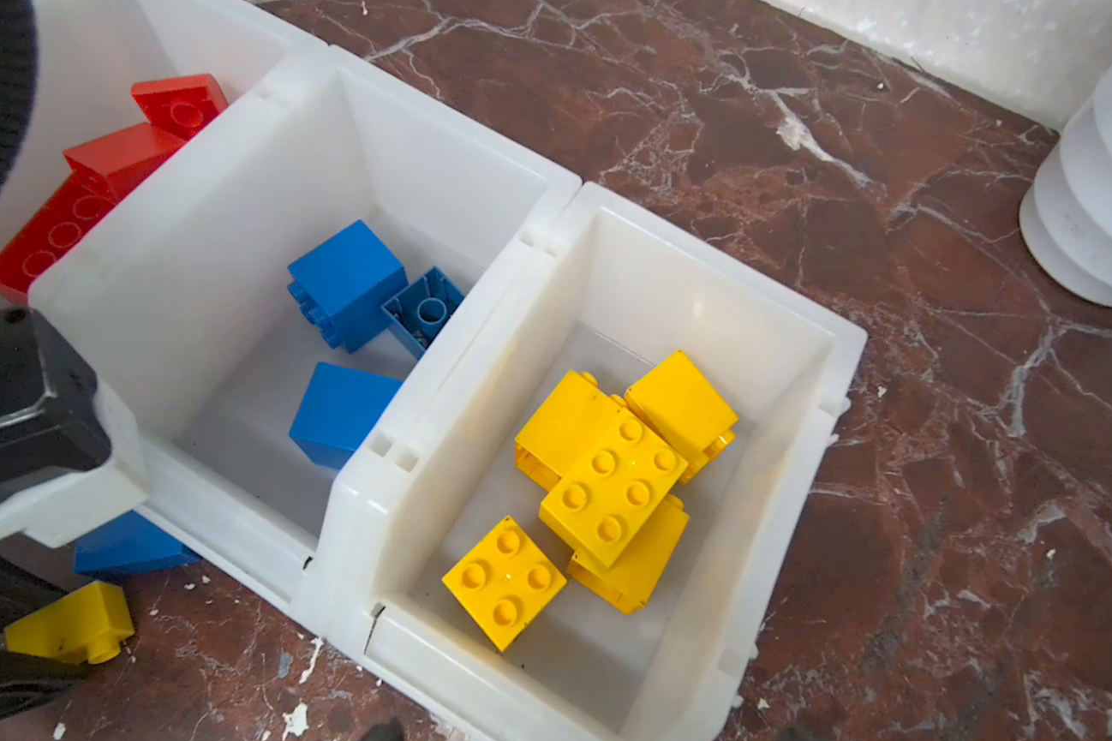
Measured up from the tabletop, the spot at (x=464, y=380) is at 8.0cm.
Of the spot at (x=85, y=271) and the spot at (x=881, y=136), the spot at (x=85, y=271) is higher.
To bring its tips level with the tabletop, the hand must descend 14.8cm.
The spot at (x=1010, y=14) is 2.5cm above the tabletop.
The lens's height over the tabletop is 25.5cm.
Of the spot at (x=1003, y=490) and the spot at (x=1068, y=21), the spot at (x=1003, y=490) is lower.
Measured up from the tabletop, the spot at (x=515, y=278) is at 8.0cm.
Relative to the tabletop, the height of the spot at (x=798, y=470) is 7.8cm.
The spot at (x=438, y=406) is 8.0cm above the tabletop.
